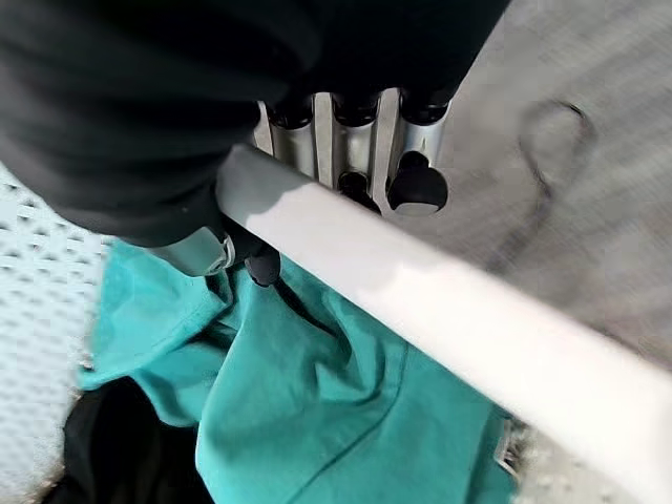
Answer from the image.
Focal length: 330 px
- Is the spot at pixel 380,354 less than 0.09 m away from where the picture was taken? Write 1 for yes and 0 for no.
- 0
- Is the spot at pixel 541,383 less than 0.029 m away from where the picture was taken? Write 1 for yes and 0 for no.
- 0
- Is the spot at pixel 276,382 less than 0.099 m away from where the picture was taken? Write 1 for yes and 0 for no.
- 0
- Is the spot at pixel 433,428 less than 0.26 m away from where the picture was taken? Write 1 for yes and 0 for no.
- 1
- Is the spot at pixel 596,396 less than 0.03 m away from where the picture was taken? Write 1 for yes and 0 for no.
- 0
